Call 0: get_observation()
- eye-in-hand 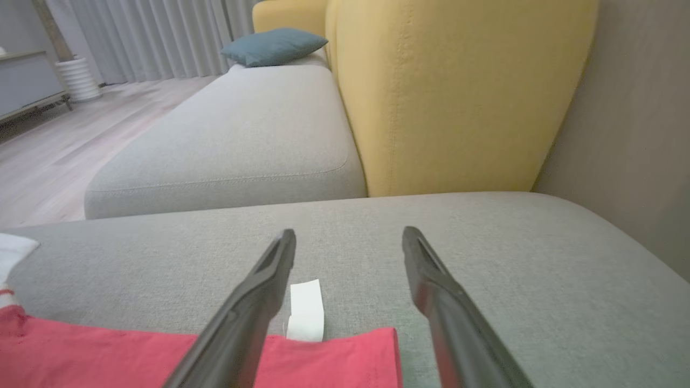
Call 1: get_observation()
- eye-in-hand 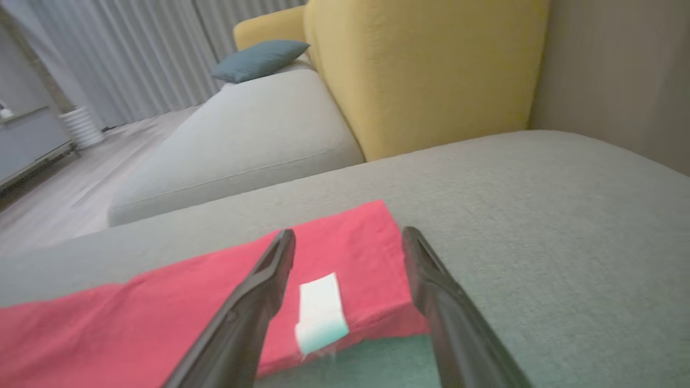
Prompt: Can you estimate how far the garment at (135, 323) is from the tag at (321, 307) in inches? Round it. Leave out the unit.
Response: 5

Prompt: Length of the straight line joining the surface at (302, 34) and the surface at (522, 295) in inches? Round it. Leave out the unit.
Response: 109

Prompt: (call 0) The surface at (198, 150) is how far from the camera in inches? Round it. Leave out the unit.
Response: 21

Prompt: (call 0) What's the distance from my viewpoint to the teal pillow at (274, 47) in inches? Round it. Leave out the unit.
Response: 53

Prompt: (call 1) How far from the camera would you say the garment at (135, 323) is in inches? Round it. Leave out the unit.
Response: 7

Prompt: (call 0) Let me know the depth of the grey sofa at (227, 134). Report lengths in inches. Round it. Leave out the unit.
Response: 23

